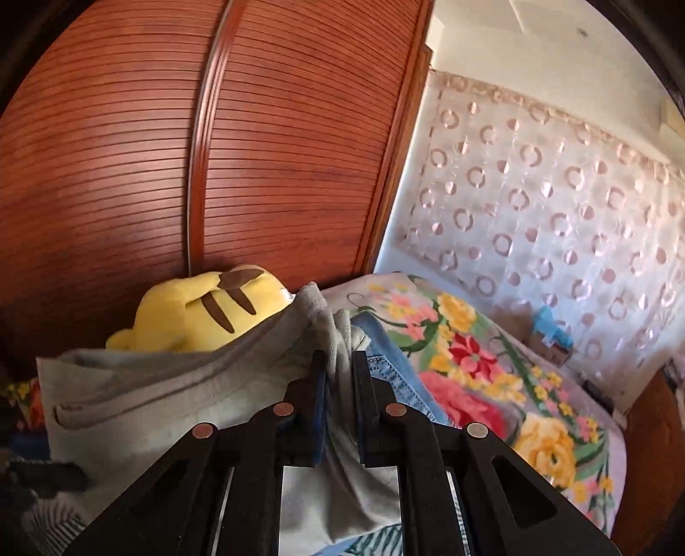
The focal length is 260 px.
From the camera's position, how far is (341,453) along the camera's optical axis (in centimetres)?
10.2

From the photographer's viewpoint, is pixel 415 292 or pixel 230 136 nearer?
pixel 230 136

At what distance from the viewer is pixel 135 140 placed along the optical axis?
0.402 meters

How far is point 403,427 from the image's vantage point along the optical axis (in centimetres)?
7.0

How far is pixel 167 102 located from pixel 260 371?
2.102 feet

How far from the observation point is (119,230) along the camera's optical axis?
48.3 centimetres

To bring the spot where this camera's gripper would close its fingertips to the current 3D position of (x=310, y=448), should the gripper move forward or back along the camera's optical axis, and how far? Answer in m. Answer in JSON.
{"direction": "back", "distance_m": 0.064}

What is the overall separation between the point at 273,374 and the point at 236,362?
0.024 meters

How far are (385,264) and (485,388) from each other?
164.9 cm

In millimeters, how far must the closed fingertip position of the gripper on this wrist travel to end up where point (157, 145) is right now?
651

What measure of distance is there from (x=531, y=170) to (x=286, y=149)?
1.482 metres

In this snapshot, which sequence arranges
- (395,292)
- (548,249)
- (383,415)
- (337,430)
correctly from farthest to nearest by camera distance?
1. (548,249)
2. (395,292)
3. (337,430)
4. (383,415)

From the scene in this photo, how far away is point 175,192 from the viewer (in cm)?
55.2

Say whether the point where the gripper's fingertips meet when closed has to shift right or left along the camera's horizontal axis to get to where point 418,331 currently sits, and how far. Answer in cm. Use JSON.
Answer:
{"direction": "right", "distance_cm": 25.8}

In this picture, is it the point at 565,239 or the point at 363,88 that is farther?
the point at 565,239

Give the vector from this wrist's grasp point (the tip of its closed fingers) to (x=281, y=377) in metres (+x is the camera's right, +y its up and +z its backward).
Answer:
(-0.034, -0.010, -0.019)

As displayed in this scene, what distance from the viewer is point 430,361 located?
756 millimetres

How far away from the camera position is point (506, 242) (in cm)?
150.0

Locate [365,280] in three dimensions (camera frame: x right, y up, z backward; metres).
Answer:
(0.096, 0.056, -1.031)

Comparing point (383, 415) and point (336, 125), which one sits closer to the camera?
point (383, 415)

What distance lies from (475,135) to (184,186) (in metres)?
1.759

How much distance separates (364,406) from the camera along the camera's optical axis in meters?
0.083

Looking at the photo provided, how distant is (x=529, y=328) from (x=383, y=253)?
4.304 feet

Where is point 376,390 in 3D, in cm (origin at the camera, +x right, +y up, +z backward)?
(1.3, -3.4, -9.2)

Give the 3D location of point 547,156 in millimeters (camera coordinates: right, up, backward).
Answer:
(1262, 843, -1134)

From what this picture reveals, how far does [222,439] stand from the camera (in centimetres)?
6.6

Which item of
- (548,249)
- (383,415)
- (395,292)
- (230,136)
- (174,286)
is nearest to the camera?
(383,415)
